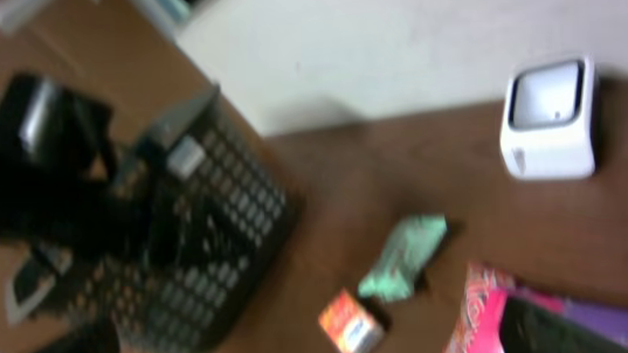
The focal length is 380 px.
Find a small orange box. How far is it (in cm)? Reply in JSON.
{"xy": [352, 327], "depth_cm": 43.8}
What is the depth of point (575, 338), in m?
0.071
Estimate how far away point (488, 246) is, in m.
0.435
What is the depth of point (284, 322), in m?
0.563
